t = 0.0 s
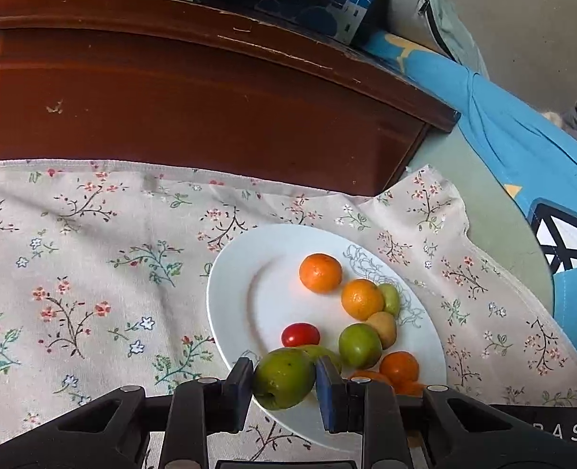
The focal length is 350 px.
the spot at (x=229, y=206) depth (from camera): 0.30 m
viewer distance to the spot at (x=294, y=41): 0.25 m
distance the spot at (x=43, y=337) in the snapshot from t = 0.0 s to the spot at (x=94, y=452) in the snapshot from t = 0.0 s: 0.15 m
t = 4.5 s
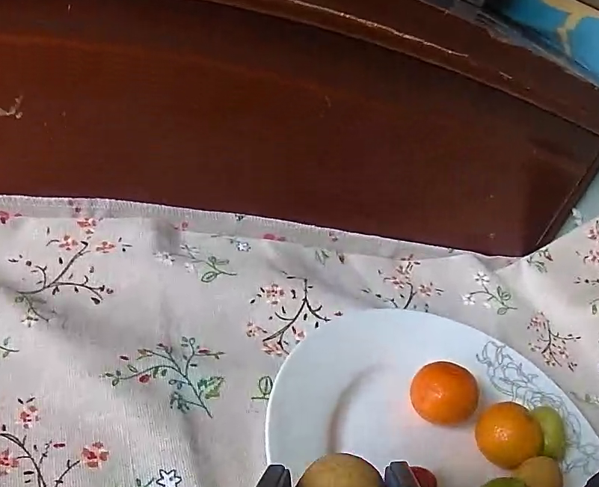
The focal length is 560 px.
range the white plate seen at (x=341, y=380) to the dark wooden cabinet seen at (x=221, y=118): 0.14 m
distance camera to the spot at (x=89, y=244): 0.27 m
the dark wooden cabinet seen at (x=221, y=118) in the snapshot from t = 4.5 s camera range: 0.28 m
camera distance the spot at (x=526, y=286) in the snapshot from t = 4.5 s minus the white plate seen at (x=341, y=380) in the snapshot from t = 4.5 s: 0.14 m
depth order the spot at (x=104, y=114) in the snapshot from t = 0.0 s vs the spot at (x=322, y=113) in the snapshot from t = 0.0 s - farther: The spot at (x=322, y=113) in the snapshot from t = 0.0 s
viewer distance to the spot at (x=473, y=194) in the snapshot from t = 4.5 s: 0.36 m
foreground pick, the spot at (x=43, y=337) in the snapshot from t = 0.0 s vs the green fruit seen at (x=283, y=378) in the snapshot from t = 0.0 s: The green fruit seen at (x=283, y=378) in the snapshot from t = 0.0 s
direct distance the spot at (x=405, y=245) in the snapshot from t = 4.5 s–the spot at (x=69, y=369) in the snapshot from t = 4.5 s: 0.23 m
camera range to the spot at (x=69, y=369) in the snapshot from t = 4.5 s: 0.22 m
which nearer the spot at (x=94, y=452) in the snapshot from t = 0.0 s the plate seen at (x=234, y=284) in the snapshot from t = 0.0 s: The spot at (x=94, y=452) in the snapshot from t = 0.0 s
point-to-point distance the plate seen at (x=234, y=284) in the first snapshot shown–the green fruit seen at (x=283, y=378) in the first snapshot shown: 0.11 m
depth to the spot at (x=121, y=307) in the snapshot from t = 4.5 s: 0.26 m
